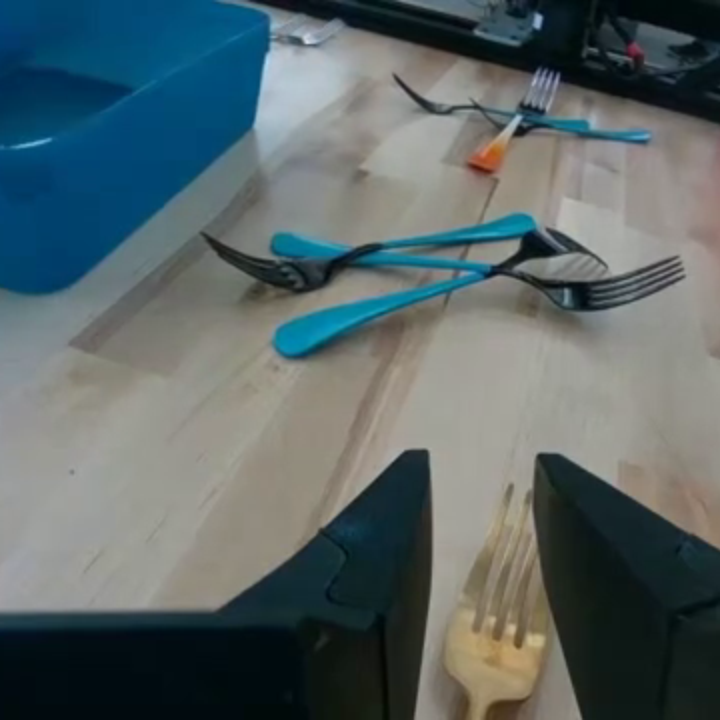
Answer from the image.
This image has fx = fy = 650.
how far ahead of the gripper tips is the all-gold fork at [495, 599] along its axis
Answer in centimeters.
Roughly 6.7 cm.
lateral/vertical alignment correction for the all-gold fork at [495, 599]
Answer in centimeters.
Right by 1.1 cm, down by 8.1 cm.
